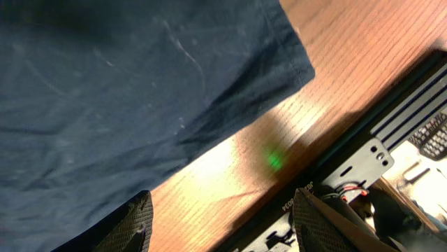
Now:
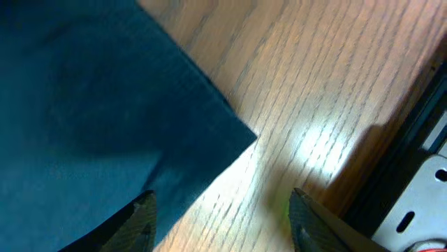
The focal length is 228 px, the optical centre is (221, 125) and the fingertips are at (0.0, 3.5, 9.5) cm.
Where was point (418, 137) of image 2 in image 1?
[370, 124]
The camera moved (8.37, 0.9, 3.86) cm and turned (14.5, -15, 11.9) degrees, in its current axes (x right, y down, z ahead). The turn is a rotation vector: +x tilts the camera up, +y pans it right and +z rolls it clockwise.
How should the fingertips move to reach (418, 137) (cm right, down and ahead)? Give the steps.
Match in image 1: (370, 124)
Lens distortion: small
Without the rotation = (370, 124) rotated by (-14.5, 15, -11.9) degrees = (481, 143)
Disparity in x = 481 − 418 = 63 px
Pixels from centre = 481 − 221 = 260 px
Depth = (focal length × move right − pixels from centre × move ahead) / disparity = (228 × 8.37 − 260 × 3.86) / 63 = (1908.36 − 1003.6) / 63 = 904.76 / 63 = 14.4 cm
Right of the camera ≈ 12.7 cm
Down from the camera ≈ 0.8 cm
From the fingertips = (right, down, depth) − fingertips = (12.7, 0.8, 14.4) − (0.0, 3.5, 9.5) = (12.7, -2.7, 4.9) cm
Is that point where the fingertips would close? no
